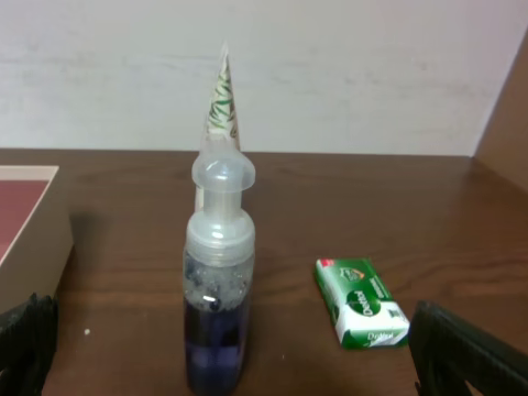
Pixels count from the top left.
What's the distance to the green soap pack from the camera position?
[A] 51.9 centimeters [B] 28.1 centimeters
[B] 28.1 centimeters

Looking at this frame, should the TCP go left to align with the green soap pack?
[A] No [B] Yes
[A] No

